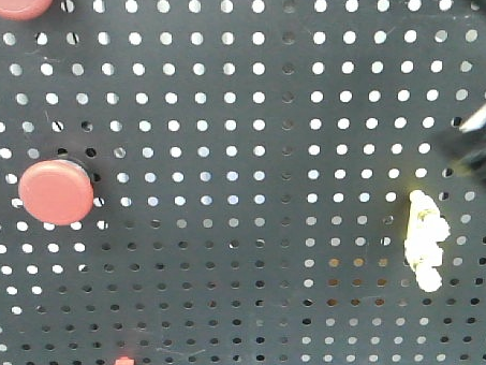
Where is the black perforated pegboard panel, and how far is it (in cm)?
(163, 206), 31.5 cm
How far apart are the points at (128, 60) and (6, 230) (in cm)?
13.3
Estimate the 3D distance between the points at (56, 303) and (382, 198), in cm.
22.0
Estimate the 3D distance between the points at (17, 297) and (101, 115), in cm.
14.2
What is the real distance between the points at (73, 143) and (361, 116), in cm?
16.1
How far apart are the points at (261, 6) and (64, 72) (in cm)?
10.9
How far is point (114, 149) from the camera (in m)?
0.298
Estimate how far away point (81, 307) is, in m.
0.347
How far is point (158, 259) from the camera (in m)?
0.330
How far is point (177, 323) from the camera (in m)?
0.356
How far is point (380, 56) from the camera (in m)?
0.279
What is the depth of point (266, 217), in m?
0.322
